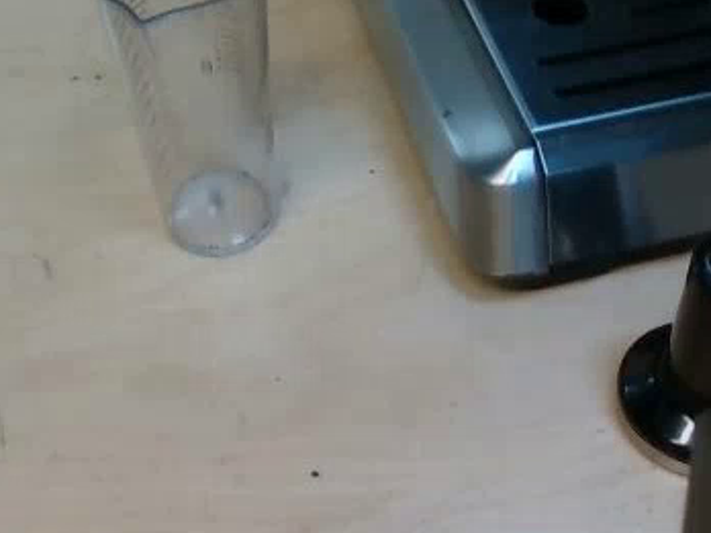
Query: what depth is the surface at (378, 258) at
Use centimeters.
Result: 42.3
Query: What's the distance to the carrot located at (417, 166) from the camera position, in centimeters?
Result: not in the image
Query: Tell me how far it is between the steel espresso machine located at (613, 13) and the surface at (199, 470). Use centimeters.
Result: 20.1
